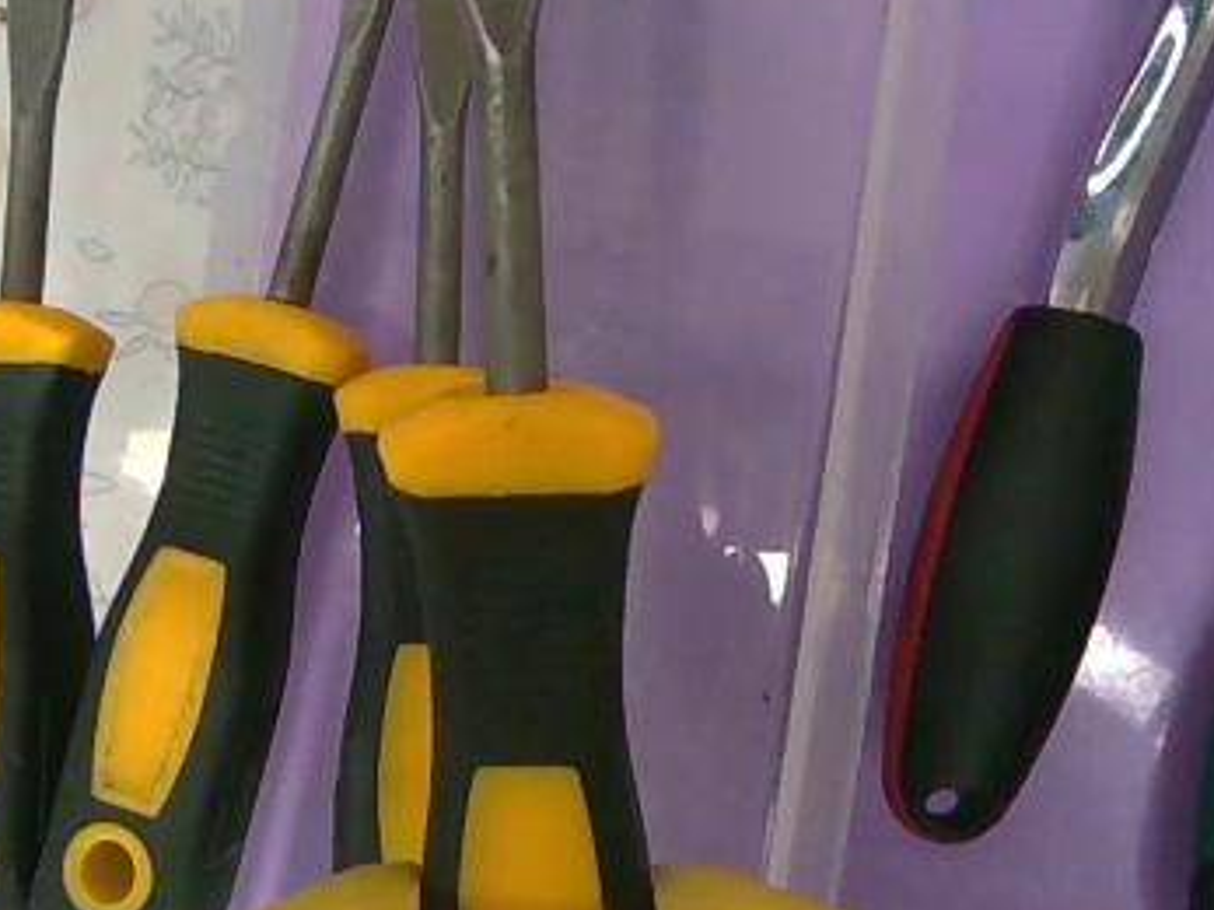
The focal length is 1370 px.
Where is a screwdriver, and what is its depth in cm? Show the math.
Pixel: (516, 477)
Edges: (407, 416), (648, 413)
Apparent span = sqrt((648 - 407)^2 + (416 - 413)^2) = 241 px
Actual span ≈ 1.5 cm
Depth = focal length * actual span / apparent span = 1370 * 1.5 / 241 = 8.5 cm
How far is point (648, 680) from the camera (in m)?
0.192
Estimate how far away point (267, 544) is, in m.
0.116
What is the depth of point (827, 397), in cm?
18.7
